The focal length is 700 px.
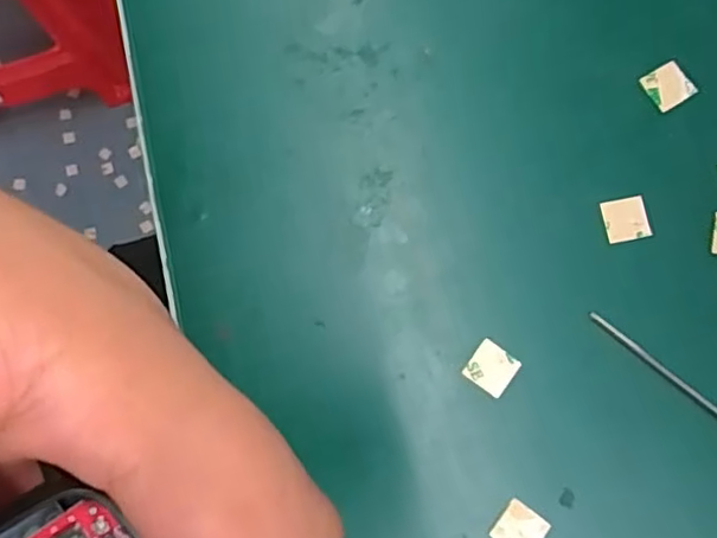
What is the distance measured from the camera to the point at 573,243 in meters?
0.25

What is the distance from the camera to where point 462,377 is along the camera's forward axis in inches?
9.62

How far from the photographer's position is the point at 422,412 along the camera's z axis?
24.3 centimetres

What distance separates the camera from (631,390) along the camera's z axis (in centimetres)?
24.0

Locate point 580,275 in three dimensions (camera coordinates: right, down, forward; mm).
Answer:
(79, 2, 250)

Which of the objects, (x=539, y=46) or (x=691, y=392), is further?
(x=539, y=46)

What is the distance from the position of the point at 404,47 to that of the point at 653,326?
0.449ft

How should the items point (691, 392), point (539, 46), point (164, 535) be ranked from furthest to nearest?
point (539, 46), point (691, 392), point (164, 535)

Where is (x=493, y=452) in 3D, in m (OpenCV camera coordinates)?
(0.046, 0.063, 0.240)

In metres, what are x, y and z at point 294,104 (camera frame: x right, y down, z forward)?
(-0.024, -0.062, 0.263)

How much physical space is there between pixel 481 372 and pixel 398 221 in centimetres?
6.2

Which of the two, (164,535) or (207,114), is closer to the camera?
(164,535)

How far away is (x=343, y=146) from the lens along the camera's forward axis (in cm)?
26.0

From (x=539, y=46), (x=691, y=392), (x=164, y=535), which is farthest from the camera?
(x=539, y=46)

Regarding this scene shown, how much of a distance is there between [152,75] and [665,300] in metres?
0.20

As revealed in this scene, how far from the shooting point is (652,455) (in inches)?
9.29

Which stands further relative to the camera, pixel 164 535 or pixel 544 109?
pixel 544 109

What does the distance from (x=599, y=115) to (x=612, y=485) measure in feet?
0.43

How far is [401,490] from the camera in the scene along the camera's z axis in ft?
0.79

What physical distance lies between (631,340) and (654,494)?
0.05 meters

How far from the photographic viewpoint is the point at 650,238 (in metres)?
0.25

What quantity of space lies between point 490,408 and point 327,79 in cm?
13.5

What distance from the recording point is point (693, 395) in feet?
0.78
